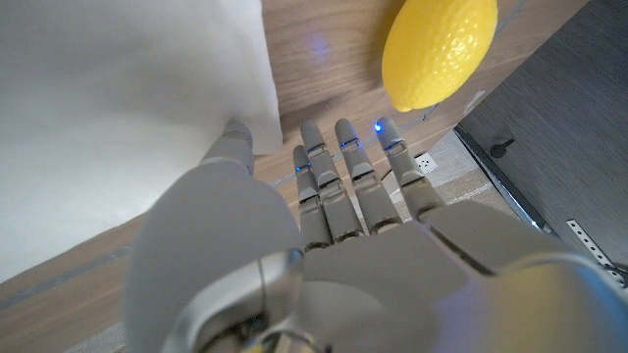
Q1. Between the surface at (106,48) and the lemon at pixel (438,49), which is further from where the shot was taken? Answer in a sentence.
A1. Between the lemon at pixel (438,49) and the surface at (106,48), the one lying at greater depth is the lemon at pixel (438,49).

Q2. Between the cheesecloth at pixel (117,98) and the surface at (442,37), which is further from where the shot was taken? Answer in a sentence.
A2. Between the surface at (442,37) and the cheesecloth at pixel (117,98), the one lying at greater depth is the surface at (442,37).

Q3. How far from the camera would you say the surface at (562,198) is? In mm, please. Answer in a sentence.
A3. From the lens, the surface at (562,198) is about 1220 mm away.

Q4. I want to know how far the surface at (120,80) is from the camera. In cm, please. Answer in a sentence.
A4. The depth of the surface at (120,80) is 9.2 cm.

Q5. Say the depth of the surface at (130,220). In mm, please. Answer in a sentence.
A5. The z-distance from the camera to the surface at (130,220) is 173 mm.

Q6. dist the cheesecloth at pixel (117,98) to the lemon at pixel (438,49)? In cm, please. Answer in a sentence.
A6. The Euclidean distance from the cheesecloth at pixel (117,98) to the lemon at pixel (438,49) measures 16.2 cm.

